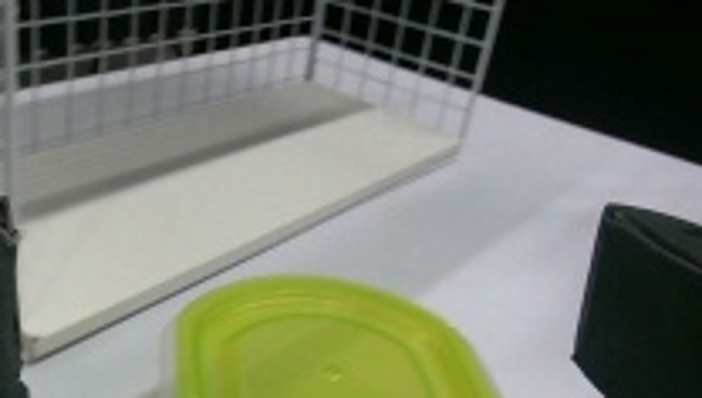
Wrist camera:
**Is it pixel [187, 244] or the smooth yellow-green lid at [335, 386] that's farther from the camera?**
Pixel [187, 244]

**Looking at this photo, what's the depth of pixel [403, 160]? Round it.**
54 cm

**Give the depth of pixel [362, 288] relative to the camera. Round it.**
28 cm

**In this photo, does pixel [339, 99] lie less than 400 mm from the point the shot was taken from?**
No

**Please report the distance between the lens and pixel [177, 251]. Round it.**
37 cm

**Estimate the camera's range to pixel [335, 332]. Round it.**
26 cm

